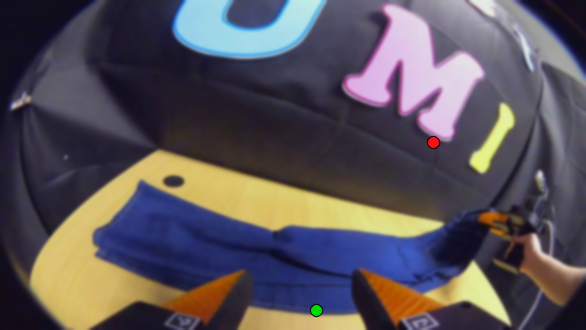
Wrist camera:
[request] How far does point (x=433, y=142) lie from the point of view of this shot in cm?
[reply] It's 46.0 centimeters away.
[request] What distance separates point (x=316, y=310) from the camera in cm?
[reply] 25.2 centimeters from the camera.
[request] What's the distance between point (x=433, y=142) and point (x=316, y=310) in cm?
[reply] Approximately 52.3 centimeters.
